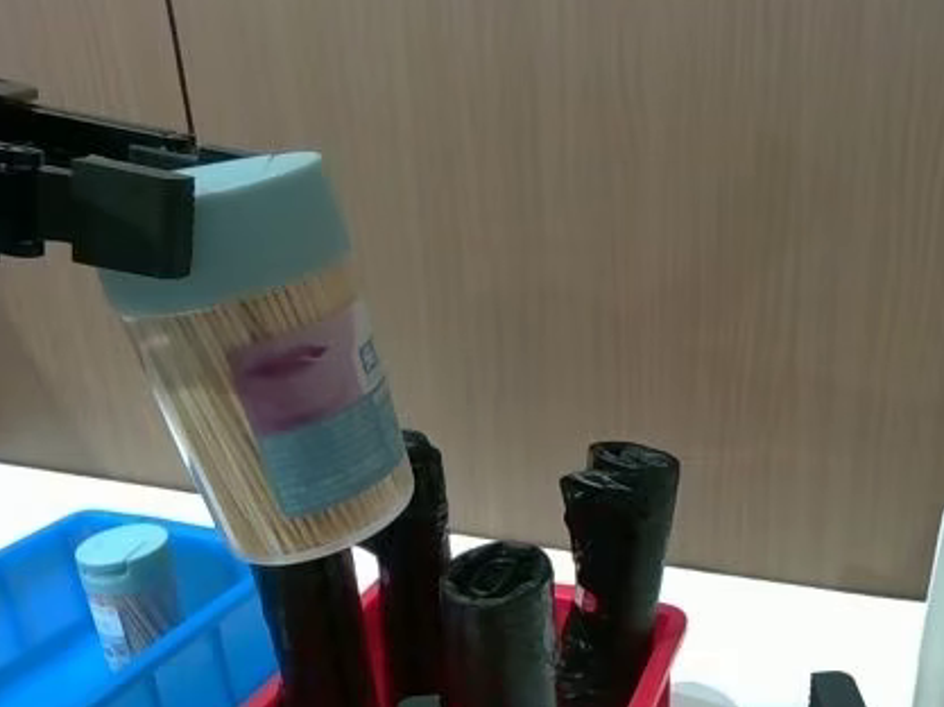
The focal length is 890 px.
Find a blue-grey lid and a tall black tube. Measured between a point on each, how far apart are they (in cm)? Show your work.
Blue-grey lid: at (265, 214), depth: about 16.8 cm
Tall black tube: at (499, 583), depth: about 32.7 cm
Offset across the image: about 10.0 cm
Depth offset = 32.7 - 16.8 = 15.9 cm
Distance = sqrt(offset across the image^2 + depth offset^2) = sqrt(10.0^2 + 15.9^2) = 18.8 cm
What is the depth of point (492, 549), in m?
0.346
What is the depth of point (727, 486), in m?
0.622
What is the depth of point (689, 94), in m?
0.537
